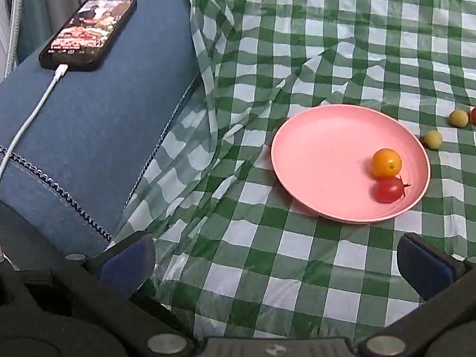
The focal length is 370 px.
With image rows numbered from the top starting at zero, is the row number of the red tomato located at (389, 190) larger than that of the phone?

Yes.

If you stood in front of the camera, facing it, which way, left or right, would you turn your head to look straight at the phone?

Right.

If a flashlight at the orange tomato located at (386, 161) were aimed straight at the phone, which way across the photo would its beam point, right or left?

Left.

